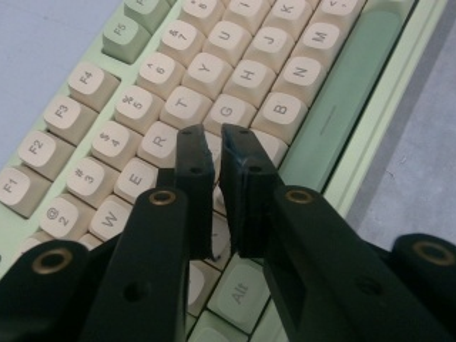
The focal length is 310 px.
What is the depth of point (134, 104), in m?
0.133
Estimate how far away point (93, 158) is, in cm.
13.1
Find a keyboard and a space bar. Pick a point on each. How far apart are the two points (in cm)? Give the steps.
Keyboard: at (288, 67), depth ~ 12.8 cm
Space bar: at (324, 134), depth ~ 11.7 cm
Gap across the image ~ 3.1 cm
Depth gap = 12.8 - 11.7 = 1.1 cm
Straight-line distance = sqrt(gap across the image**2 + depth gap**2) = sqrt(3.1**2 + 1.1**2) = 3.3 cm
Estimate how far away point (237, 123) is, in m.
0.124
